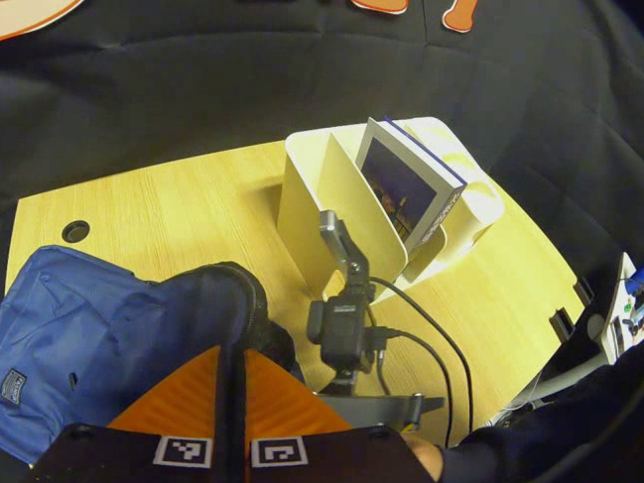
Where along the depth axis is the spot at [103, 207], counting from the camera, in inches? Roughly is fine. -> roughly 20 inches
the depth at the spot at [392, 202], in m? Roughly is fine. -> roughly 0.45 metres
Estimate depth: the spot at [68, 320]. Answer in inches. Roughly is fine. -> roughly 10 inches
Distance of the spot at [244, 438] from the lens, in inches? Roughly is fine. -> roughly 3 inches
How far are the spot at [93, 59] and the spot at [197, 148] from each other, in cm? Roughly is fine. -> roughly 31 centimetres
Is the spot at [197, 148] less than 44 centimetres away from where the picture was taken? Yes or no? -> no
